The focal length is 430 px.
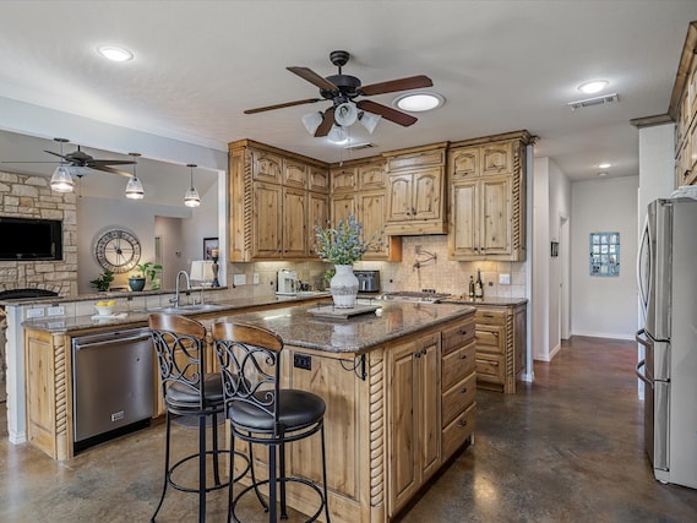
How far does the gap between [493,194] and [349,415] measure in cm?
332

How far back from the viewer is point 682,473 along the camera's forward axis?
2578 millimetres

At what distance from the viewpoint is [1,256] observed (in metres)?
6.47

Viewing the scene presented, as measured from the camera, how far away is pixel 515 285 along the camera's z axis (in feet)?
16.1

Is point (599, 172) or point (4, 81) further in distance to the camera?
point (599, 172)

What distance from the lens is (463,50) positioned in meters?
2.64

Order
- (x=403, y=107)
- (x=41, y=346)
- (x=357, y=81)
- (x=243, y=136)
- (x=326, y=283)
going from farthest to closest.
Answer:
(x=326, y=283) → (x=243, y=136) → (x=403, y=107) → (x=41, y=346) → (x=357, y=81)

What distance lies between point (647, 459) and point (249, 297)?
155 inches

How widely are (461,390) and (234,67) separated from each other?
2639 mm

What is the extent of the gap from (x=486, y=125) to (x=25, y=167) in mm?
6798

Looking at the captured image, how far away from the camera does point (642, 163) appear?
4.10m

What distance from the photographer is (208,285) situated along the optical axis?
4.75 meters

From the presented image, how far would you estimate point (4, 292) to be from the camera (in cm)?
650

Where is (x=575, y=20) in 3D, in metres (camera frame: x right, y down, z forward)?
(1.22, -1.30, 2.34)

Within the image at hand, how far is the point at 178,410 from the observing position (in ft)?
6.63

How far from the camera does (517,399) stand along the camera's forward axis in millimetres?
4159

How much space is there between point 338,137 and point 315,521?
2274 millimetres

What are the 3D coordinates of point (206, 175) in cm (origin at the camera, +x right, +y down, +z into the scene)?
(-284, -171, 842)

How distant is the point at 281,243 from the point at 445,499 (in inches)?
133

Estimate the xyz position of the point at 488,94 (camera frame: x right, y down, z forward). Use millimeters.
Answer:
(1092, -1307, 3385)

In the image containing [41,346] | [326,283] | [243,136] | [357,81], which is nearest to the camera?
[357,81]

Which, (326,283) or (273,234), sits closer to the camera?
(273,234)

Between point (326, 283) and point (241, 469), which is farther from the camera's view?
point (326, 283)
